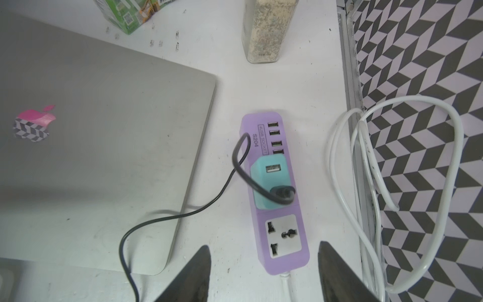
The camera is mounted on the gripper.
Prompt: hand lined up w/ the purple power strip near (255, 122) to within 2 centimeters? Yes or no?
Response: No.

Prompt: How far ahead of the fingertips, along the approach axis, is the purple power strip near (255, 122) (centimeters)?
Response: About 13 centimeters.

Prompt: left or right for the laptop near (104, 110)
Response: Left.

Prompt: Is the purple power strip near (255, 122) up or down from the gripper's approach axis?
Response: Up.

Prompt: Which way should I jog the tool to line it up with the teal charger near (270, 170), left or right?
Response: Right.

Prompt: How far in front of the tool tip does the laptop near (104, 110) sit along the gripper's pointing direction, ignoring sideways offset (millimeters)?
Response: About 128 millimeters.

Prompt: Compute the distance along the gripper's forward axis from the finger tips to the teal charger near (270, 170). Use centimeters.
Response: About 6 centimeters.

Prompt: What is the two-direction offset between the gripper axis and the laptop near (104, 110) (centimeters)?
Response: 17 centimeters left, 5 centimeters up.

